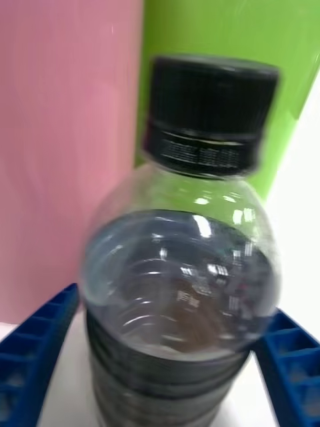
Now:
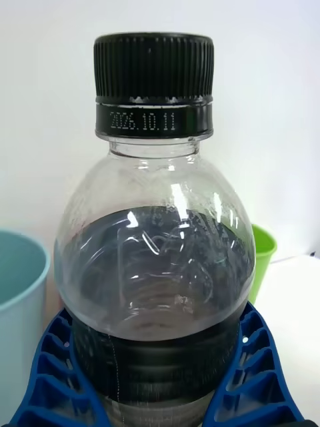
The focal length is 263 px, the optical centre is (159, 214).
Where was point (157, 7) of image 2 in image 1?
out of view
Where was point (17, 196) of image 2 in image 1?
out of view
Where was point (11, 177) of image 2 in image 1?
out of view
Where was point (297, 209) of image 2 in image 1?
out of view
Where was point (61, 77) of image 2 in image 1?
out of view
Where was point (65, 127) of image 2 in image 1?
out of view
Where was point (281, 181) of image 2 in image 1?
out of view
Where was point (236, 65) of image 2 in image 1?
out of view
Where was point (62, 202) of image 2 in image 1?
out of view
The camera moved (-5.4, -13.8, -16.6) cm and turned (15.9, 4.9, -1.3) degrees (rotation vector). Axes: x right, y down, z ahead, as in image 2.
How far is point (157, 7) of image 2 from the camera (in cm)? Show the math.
In image 1: out of view, so can't triangulate
Depth ~ 36.7 cm
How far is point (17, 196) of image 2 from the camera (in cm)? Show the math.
In image 1: out of view, so can't triangulate
Depth ~ 36.4 cm
